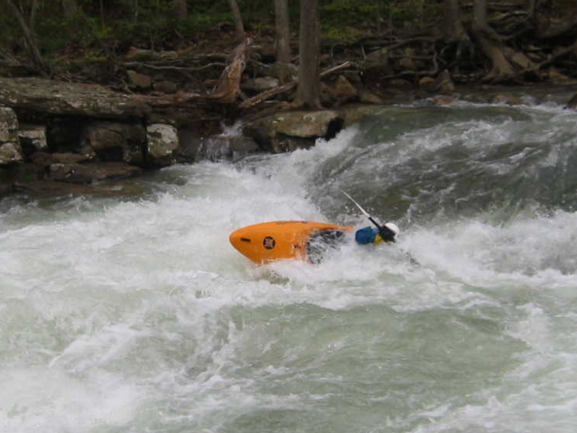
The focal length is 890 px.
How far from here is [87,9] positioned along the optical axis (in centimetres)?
1860

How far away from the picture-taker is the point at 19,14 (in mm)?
12135

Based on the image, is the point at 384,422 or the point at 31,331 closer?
the point at 384,422

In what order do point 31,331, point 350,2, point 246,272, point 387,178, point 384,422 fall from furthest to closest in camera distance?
1. point 350,2
2. point 387,178
3. point 246,272
4. point 31,331
5. point 384,422

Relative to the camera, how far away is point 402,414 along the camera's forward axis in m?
5.02

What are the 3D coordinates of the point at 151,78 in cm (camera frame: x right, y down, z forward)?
(-211, -212, 1366)

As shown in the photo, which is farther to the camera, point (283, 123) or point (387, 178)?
point (283, 123)

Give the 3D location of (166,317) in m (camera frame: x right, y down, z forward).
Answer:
(-0.89, 0.73, 6.42)

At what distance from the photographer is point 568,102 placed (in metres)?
11.6

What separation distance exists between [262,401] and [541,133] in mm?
5830

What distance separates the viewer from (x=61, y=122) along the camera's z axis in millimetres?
10908

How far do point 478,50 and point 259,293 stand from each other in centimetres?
877

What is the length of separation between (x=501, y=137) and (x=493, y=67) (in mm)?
4150

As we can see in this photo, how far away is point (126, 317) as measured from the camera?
6428 millimetres

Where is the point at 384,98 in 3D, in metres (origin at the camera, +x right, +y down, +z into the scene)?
(1.41, -1.74, 13.27)

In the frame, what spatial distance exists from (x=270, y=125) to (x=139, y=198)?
2436 mm

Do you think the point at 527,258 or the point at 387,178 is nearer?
the point at 527,258

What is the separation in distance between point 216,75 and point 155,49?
1893mm

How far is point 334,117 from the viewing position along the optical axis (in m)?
11.5

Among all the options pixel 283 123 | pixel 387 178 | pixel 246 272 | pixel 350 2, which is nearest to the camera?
pixel 246 272

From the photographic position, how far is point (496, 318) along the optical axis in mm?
6279

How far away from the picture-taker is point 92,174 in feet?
34.7

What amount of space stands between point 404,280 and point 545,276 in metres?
1.12
